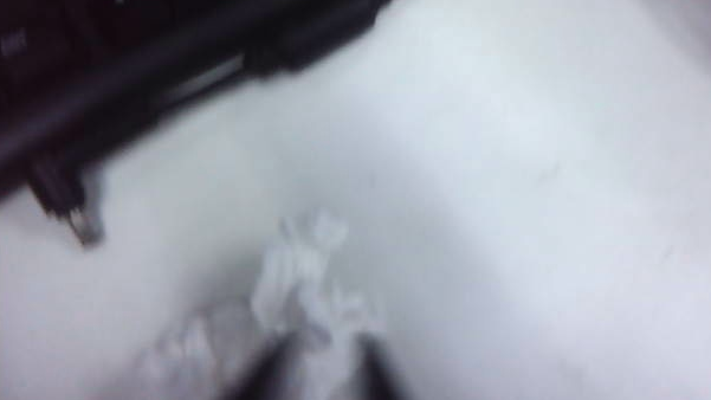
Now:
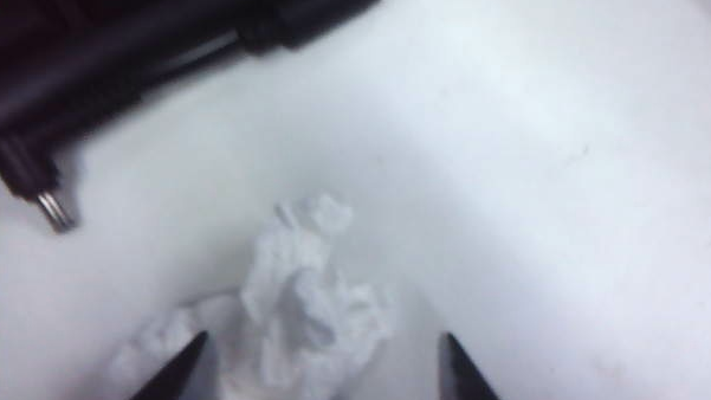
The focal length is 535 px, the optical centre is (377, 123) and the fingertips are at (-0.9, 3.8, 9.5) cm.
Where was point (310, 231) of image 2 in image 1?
[310, 246]
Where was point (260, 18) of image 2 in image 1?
[263, 45]
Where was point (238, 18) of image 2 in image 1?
[244, 45]
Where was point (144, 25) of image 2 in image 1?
[160, 52]
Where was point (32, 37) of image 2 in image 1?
[59, 65]
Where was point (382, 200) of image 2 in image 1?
[375, 216]
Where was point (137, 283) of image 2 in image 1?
[156, 292]
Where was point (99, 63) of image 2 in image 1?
[121, 88]
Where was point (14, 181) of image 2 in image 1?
[46, 200]
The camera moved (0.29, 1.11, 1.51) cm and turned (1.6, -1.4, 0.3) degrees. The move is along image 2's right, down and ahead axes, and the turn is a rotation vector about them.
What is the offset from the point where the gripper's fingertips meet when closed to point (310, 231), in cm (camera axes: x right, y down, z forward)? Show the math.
In image 1: (310, 246)
Lens distortion: small
Corrected for the turn = (310, 246) rotated by (-1.6, 1.4, -0.3) degrees = (324, 262)
Shift in y = 262 - 231 = 31 px
Pixels from centre = 262 - 123 = 139 px
Depth = (focal length × move down - pixels from centre × move ahead) / shift = (535 × 1.11 - 139 × 1.51) / 31 = (593.85 - 209.89) / 31 = 383.96 / 31 = 12.4 cm
Right of the camera = (x - centre x) × depth / focal length = (310 - 377) × 12.4 / 535 = -1.6 cm
Down from the camera = (y - centre y) × depth / focal length = (231 - 123) × 12.4 / 535 = 2.5 cm
Offset = (right, down, depth) - fingertips = (-1.6, 2.5, 12.4) - (-0.9, 3.8, 9.5) = (-0.7, -1.3, 2.9) cm
Would the fingertips close on that exact spot? no
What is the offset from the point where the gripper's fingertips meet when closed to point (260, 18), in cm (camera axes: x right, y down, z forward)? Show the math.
In image 1: (263, 45)
Lens distortion: small
Corrected for the turn = (263, 45) rotated by (-1.6, 1.4, -0.3) degrees = (277, 61)
Shift in y = 61 - 18 = 43 px
Pixels from centre = 61 - 123 = -62 px
Depth = (focal length × move down - pixels from centre × move ahead) / shift = (535 × 1.11 - (-62) × 1.51) / 43 = (593.85 - (-93.62)) / 43 = 687.47 / 43 = 16.0 cm
Right of the camera = (x - centre x) × depth / focal length = (260 - 377) × 16.0 / 535 = -3.5 cm
Down from the camera = (y - centre y) × depth / focal length = (18 - 123) × 16.0 / 535 = -3.1 cm
Offset = (right, down, depth) - fingertips = (-3.5, -3.1, 16.0) - (-0.9, 3.8, 9.5) = (-2.6, -6.9, 6.5) cm
Would the fingertips close on that exact spot? no
